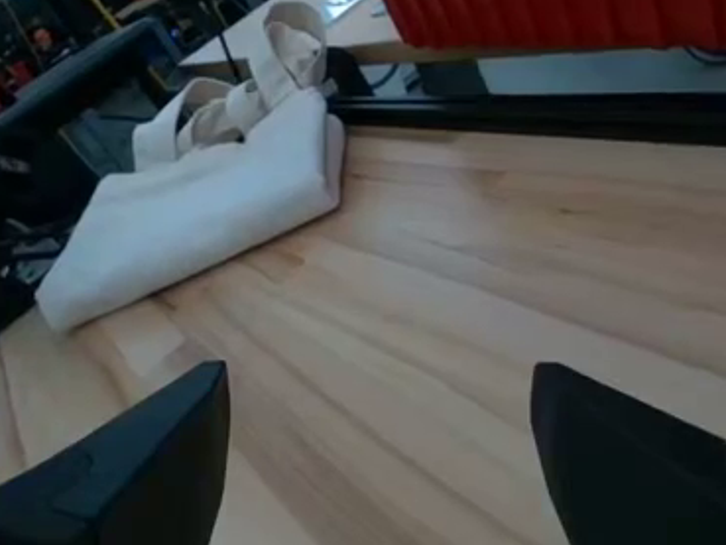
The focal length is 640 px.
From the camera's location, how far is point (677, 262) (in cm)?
28.5

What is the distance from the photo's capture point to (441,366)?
304 mm

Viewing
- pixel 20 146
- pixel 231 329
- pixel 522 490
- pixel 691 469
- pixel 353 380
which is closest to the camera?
pixel 691 469

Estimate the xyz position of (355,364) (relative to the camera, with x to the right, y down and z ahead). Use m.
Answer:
(-0.005, 0.049, 0.336)

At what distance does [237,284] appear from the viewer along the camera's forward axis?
471 millimetres

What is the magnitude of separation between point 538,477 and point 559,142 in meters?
0.241

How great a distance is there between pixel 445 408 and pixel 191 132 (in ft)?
1.679

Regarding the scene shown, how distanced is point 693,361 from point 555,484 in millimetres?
174

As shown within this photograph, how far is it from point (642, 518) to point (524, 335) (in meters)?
0.221

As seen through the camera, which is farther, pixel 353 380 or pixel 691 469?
pixel 353 380

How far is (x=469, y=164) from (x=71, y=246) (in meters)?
0.401

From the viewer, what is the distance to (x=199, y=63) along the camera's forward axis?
114.9 cm

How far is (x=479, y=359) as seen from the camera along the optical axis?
29.7 centimetres

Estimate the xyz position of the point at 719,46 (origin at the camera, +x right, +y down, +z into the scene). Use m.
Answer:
(0.165, -0.106, 0.306)

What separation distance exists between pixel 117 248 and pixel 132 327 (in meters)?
0.100

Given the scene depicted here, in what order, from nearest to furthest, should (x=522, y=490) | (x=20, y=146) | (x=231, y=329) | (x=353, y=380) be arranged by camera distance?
(x=522, y=490)
(x=353, y=380)
(x=231, y=329)
(x=20, y=146)

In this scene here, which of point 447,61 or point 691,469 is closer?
point 691,469

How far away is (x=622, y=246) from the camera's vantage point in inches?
12.18

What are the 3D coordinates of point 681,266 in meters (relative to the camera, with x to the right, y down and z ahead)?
(0.137, -0.002, 0.283)

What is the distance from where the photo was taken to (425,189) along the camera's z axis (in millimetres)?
445

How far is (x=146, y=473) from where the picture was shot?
6.8cm

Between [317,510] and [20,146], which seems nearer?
[317,510]

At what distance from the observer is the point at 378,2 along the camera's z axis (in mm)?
807
